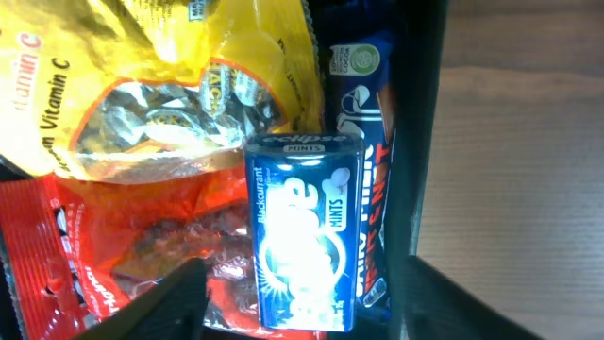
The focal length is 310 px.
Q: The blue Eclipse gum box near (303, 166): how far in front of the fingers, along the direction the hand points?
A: 1.9 centimetres
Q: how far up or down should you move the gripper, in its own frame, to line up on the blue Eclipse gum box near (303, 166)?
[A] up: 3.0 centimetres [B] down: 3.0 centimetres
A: [A]
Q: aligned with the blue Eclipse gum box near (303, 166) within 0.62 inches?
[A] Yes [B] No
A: [B]
